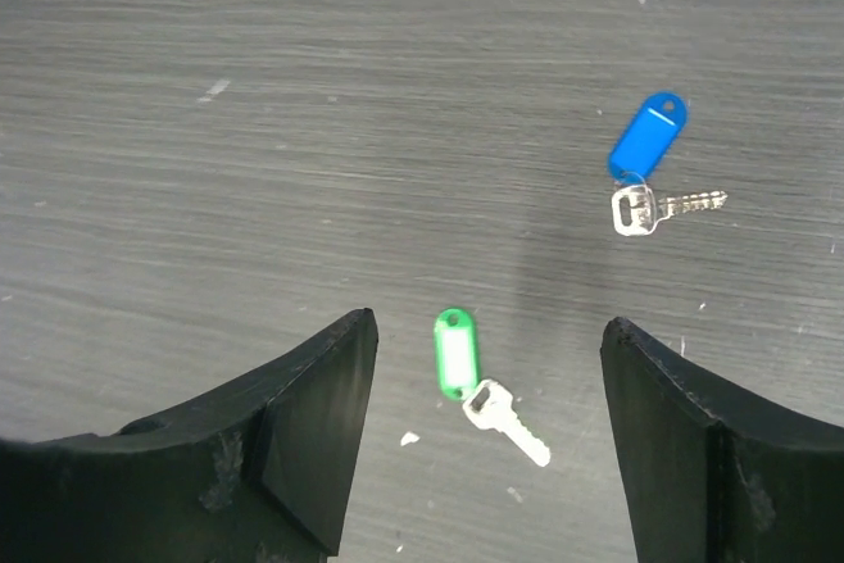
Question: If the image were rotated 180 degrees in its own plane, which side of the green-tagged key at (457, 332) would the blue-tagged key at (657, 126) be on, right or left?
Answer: left

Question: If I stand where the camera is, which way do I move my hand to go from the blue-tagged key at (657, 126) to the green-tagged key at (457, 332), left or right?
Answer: left

